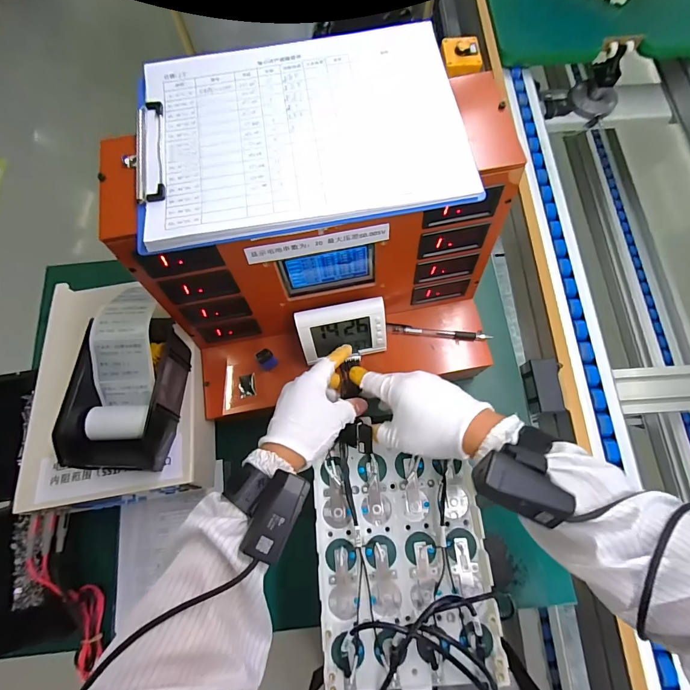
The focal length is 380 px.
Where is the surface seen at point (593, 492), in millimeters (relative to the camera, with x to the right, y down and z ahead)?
(193, 115, 297)

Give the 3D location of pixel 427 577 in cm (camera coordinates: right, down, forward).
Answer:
(8.6, 24.2, 39.9)

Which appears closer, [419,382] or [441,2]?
[419,382]

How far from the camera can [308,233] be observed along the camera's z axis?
0.388 metres

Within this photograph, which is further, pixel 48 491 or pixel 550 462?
pixel 48 491

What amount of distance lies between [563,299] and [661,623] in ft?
1.540

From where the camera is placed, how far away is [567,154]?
1.246 meters

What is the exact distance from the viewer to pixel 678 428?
0.929 meters

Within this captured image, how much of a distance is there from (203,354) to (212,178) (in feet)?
0.856

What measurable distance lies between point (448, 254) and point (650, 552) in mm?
329

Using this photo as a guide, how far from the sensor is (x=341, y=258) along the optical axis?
437 mm

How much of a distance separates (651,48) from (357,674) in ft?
4.367

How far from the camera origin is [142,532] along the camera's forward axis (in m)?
0.563

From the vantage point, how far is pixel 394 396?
14.90 inches

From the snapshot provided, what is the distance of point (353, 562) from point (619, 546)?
0.246 metres

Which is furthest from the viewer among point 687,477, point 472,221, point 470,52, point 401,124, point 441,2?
point 441,2

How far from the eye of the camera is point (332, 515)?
421 mm

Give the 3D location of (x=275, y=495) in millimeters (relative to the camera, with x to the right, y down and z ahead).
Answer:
(-58, 125, 318)

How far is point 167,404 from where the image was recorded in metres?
0.478

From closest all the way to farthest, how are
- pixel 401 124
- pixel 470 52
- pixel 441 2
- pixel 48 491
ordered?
pixel 401 124, pixel 48 491, pixel 470 52, pixel 441 2

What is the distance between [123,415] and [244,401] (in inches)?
5.95

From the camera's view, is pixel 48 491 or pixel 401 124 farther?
pixel 48 491

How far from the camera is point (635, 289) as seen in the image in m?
1.028
